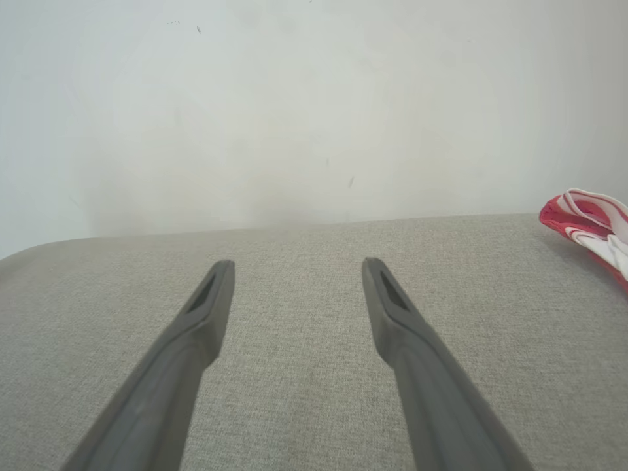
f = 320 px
[request] How far does the spot at column 564, row 449 lie from the point of view of this shot? Report lengths in cm.
[reply] 12.6 cm
[request] How much depth separates the spot at column 552, row 375 from the spot at column 545, row 251? Report lengths in cm.
[reply] 9.7 cm
[request] Tell me the distance from the camera to the spot at column 406, row 372. Report lengths in cm.
[reply] 7.3 cm
[request] Could you estimate how far the spot at column 110, row 119 is from the camera? Report lengths in cm.
[reply] 55.2 cm
[request] The spot at column 605, row 353 closer than the spot at column 495, row 135?
[reply] Yep
